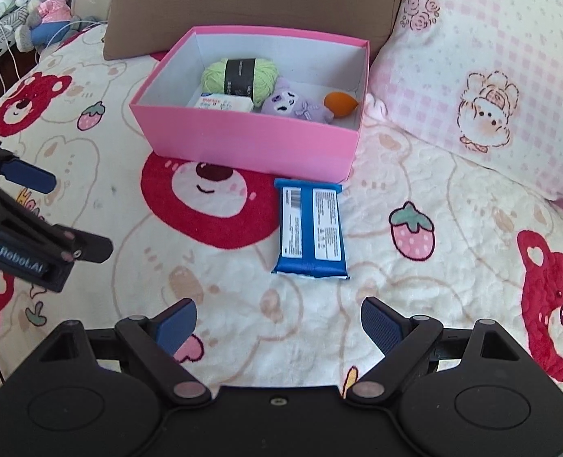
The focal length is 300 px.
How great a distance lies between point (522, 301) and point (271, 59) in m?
0.52

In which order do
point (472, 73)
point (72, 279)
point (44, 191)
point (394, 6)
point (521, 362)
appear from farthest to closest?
point (394, 6), point (472, 73), point (72, 279), point (44, 191), point (521, 362)

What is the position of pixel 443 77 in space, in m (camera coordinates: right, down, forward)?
(0.239, -0.223, 0.361)

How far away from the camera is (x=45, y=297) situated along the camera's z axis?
11.74 inches

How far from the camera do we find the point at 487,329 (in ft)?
0.25

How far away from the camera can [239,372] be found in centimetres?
27.7

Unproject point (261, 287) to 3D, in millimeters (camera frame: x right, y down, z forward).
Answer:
(-22, 64, 325)

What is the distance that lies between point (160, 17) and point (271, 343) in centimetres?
61.6

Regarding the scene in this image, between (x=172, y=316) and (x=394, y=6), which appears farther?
(x=394, y=6)

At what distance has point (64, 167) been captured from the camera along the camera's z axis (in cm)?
40.7

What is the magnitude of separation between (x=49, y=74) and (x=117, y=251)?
0.61 m

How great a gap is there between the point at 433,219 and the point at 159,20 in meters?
0.61

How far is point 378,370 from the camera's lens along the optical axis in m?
0.06

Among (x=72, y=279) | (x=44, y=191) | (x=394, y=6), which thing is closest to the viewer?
(x=44, y=191)

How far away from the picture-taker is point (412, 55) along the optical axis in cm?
37.1

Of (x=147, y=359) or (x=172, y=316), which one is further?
(x=172, y=316)

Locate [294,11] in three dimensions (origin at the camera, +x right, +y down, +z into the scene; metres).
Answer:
(0.022, -0.362, 0.412)

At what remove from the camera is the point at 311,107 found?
1.325 feet

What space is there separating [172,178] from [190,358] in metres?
0.24

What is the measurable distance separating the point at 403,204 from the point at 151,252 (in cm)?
32.2

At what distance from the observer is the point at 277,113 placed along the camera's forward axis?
1.308ft

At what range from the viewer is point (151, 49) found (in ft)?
1.72

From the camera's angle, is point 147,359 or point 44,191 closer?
point 147,359
